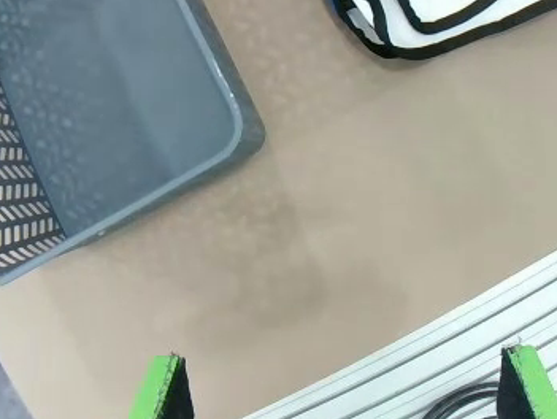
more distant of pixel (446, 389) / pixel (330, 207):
Pixel (446, 389)
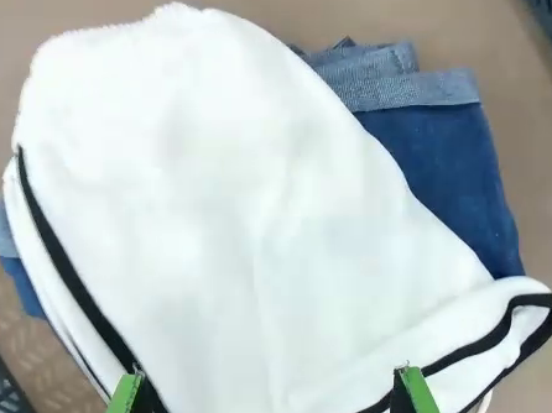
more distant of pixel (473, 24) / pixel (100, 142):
Pixel (473, 24)
